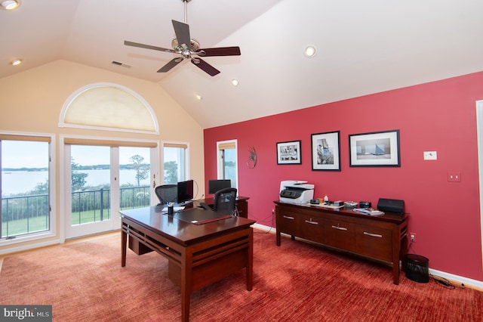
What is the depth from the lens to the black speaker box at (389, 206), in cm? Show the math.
Edges: (376, 205), (404, 207)
Actual span across the view ~ 37.6 cm
Span in pixels = sqrt((404 - 376)**2 + (207 - 205)**2) = 28 px
Focal length ~ 220 px
Depth = focal length * actual span / span in pixels = 220 * 37.6 / 28 = 295.4 cm
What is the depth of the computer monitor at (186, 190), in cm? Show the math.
Edges: (184, 180), (184, 203)
Actual span across the view ~ 34.4 cm
Span in pixels = 203 - 180 = 23 px
Depth = focal length * actual span / span in pixels = 220 * 34.4 / 23 = 329.0 cm
